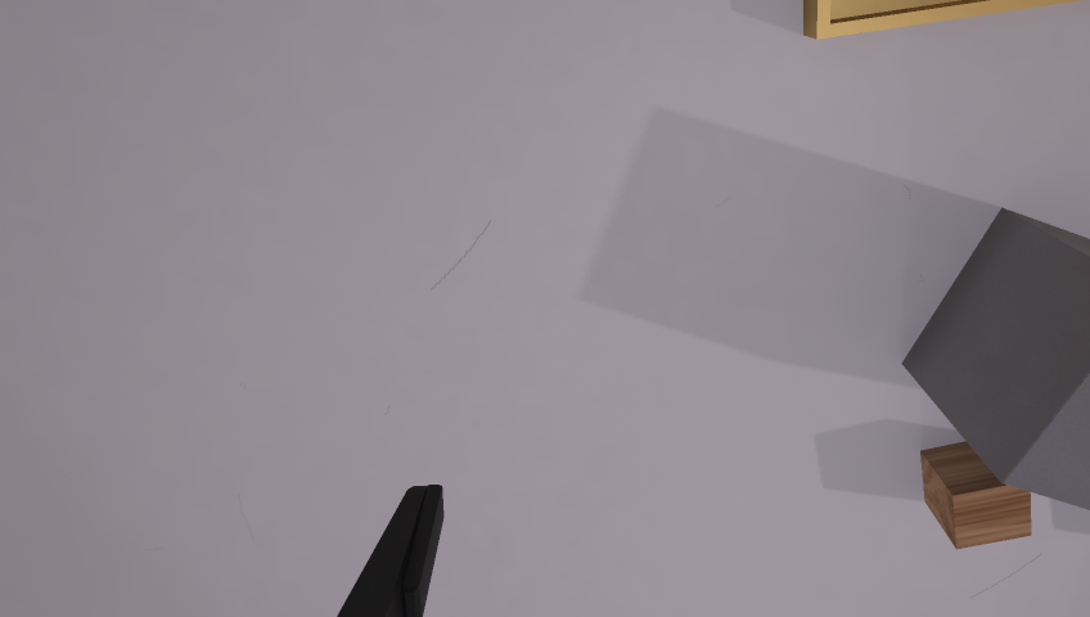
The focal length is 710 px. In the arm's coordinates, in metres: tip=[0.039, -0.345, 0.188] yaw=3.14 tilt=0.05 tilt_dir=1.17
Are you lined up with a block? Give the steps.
Block: at (972, 498)
Spot straight below the gripper: (670, 191)
Gap right in the picture ≈ 0.105 m
Gap up in the picture ≈ -0.096 m
Picture right, in the arm's axes = (cos(yaw), sin(yaw)) = (cos(3.14), sin(3.14)) = (-1.000, 0.002)
Picture up, in the arm's axes = (-sin(yaw), cos(yaw)) = (-0.002, -1.000)
Move = gap right × picture right + gap up × picture up = 0.105 × (-1.000, 0.002) + (-0.096) × (-0.002, -1.000) = (-0.105, 0.096) m
New position = tip + move = (0.039, -0.345) + (-0.105, 0.096) = (-0.066, -0.249) m
Distance to move = √((-0.105)² + 0.096²) = 0.142 m
Lined up (within 0.02 m)? 0.142 ≥ 0.02, so no
